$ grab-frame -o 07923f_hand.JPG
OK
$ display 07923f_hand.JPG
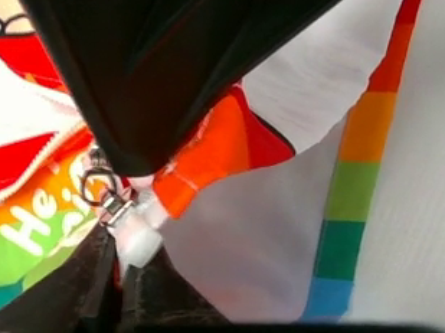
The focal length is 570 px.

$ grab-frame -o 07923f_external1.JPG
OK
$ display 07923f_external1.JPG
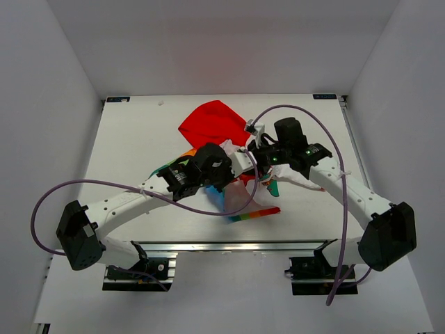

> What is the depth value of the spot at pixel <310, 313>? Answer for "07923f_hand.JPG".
Its depth is about 12.5 inches.
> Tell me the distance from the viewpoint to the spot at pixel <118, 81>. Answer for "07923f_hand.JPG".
4.0 inches from the camera.
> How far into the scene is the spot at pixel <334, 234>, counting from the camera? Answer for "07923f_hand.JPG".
Its depth is about 12.5 inches.
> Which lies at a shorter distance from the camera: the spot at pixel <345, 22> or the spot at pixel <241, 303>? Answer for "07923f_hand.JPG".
Should be the spot at pixel <241, 303>.
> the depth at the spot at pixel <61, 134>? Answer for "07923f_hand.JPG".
It's about 12.5 inches away.
